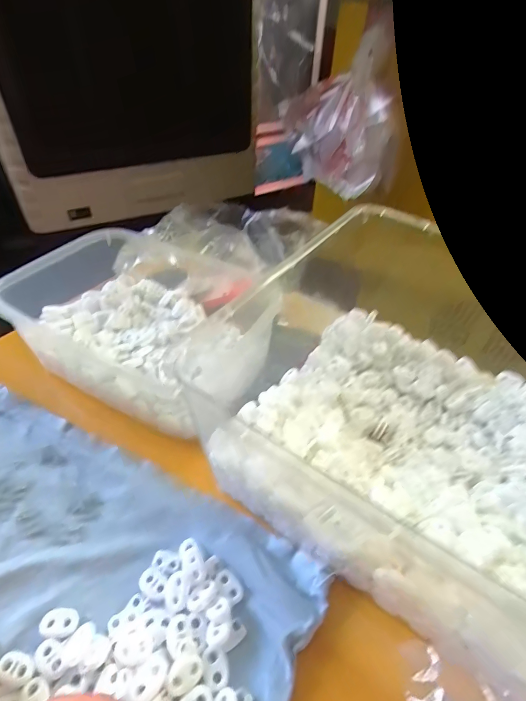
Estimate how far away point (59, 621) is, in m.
0.240
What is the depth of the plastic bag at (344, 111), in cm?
78.0
